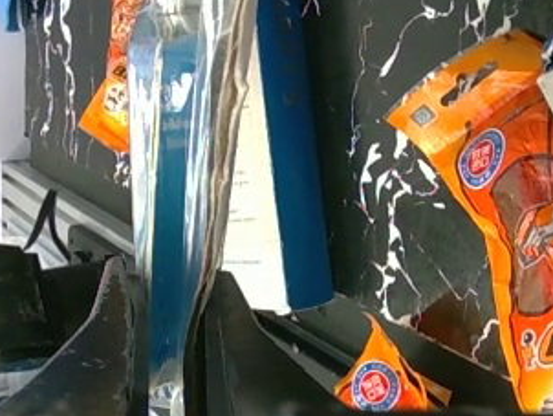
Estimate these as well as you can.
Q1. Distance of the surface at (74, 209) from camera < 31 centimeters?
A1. no

